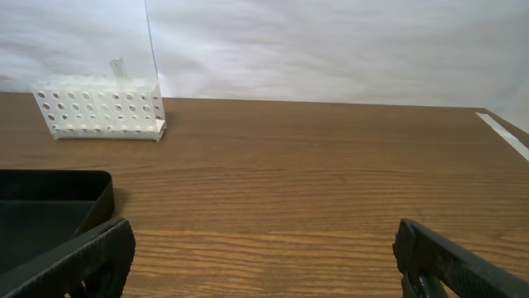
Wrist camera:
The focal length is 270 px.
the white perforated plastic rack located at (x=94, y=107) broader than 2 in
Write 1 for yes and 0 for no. 1
